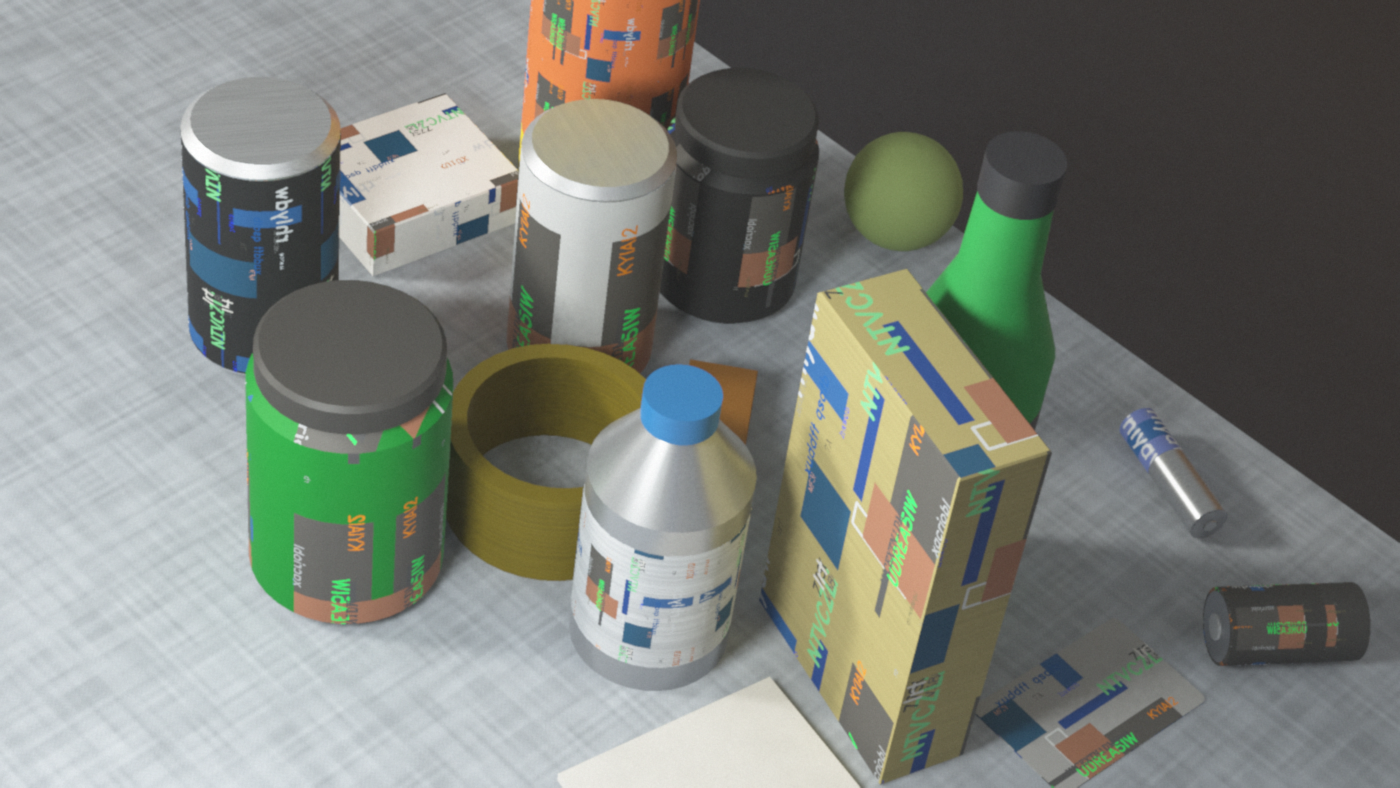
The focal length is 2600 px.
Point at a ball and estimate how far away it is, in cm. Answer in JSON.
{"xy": [903, 191], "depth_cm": 121.4}
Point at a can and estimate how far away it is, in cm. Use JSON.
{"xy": [256, 207], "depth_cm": 107.3}
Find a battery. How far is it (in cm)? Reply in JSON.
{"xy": [1173, 473], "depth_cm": 114.4}
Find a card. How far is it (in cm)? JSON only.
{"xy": [1088, 705], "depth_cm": 106.6}
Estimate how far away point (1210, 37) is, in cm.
248.0
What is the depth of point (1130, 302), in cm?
219.7
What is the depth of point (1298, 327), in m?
2.197
